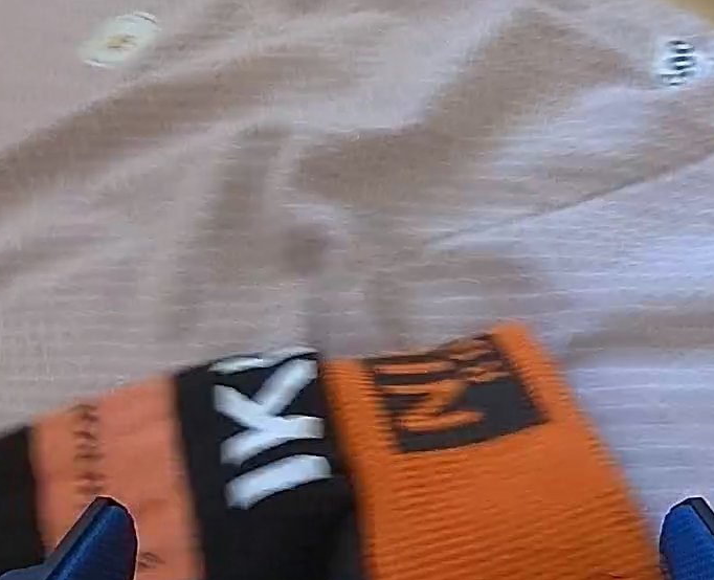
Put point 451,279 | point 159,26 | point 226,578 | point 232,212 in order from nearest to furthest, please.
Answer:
point 226,578
point 451,279
point 232,212
point 159,26

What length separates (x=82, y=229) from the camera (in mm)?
180

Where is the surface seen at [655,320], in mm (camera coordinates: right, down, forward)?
(68, 6, 137)

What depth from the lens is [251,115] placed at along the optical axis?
0.189 meters

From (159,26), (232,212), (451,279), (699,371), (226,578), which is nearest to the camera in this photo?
(226,578)

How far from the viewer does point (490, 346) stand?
132mm

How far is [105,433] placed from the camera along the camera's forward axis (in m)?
0.134

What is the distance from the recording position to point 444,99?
171 millimetres

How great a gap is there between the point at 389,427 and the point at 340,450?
0.40 inches

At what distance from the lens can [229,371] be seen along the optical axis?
13.3cm

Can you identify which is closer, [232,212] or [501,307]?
[501,307]

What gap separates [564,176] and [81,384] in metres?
0.135

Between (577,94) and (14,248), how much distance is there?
0.174 metres

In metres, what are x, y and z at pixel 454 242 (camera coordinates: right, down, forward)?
(0.024, -0.012, 0.154)

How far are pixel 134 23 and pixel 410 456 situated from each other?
0.220 metres

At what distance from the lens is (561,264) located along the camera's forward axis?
0.148m

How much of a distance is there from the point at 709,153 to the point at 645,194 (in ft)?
0.090

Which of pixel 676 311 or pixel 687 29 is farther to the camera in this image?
pixel 687 29

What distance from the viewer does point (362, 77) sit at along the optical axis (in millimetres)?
185

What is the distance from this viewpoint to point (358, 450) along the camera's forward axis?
116mm

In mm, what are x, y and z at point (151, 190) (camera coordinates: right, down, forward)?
(-61, -30, 183)

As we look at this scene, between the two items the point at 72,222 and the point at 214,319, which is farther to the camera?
the point at 72,222

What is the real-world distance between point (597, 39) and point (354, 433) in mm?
144
